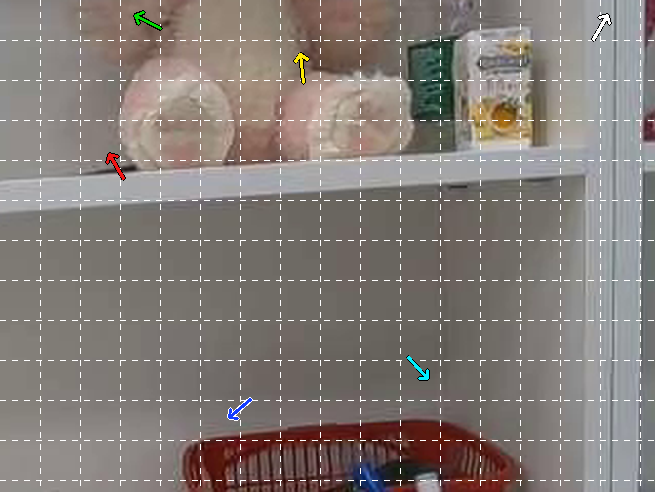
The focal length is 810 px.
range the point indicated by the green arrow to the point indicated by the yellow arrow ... 12.5 centimetres.
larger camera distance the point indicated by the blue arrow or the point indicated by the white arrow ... The point indicated by the blue arrow.
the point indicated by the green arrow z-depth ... 58.9 centimetres.
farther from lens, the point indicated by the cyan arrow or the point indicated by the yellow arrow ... The point indicated by the cyan arrow.
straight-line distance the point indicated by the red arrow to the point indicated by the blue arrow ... 25.9 centimetres.
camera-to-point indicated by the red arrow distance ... 68.8 centimetres.
